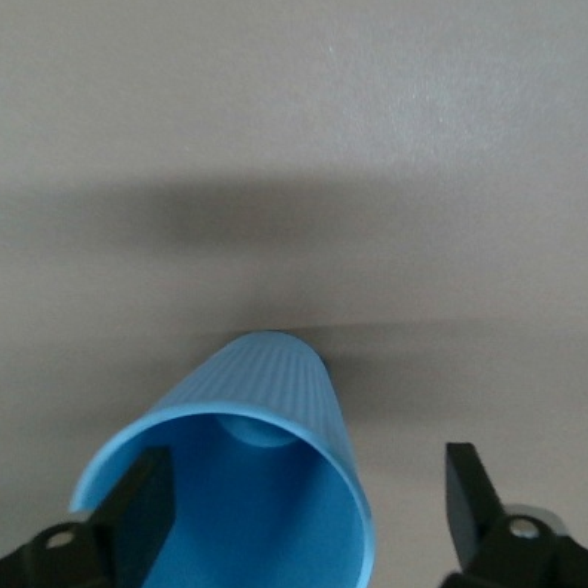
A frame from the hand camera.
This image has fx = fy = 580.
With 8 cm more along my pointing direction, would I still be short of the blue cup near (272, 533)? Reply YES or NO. NO.
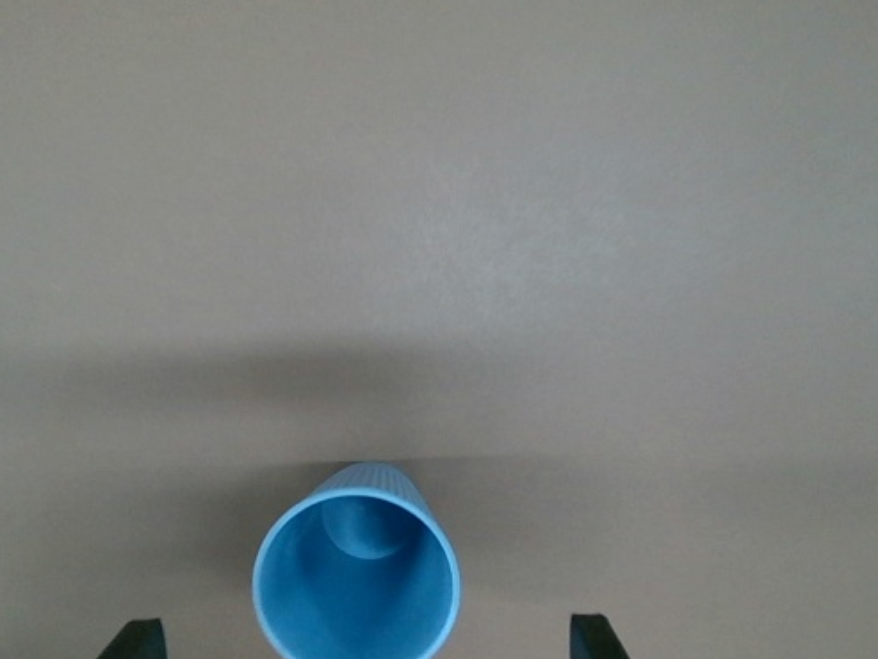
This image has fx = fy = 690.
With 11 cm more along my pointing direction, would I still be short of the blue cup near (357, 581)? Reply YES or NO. YES.
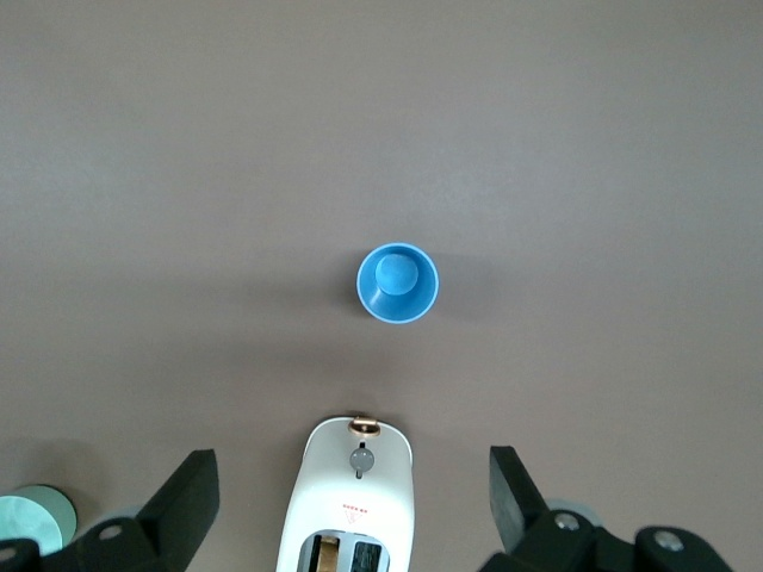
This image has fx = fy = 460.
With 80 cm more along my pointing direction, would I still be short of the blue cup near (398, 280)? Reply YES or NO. NO.
